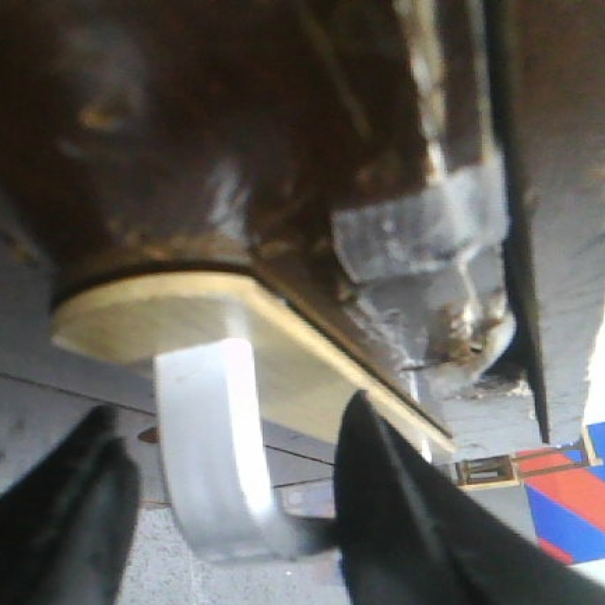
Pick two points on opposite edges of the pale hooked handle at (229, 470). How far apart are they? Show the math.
Real span: about 3.2 cm
Edges: (177, 351), (270, 561)
Span in pixels = sqrt((270 - 177)^2 + (561 - 351)^2) = 230 px
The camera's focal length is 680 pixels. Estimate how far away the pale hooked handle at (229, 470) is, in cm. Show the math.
Distance = focal length * real span / span in pixels = 680 * 3.2 / 230 = 9.5 cm
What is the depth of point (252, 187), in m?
0.067
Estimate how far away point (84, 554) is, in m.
0.092
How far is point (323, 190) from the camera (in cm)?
6.9
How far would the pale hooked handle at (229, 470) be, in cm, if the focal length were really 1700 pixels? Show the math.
Distance = focal length * real span / span in pixels = 1700 * 3.2 / 230 = 23.7 cm
